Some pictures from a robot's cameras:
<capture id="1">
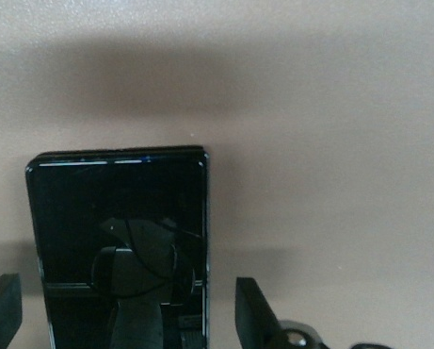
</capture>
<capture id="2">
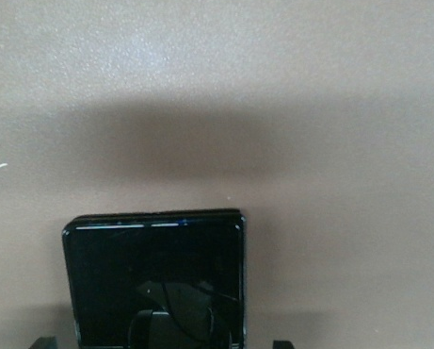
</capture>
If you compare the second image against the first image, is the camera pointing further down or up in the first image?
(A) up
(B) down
B

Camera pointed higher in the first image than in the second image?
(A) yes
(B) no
B

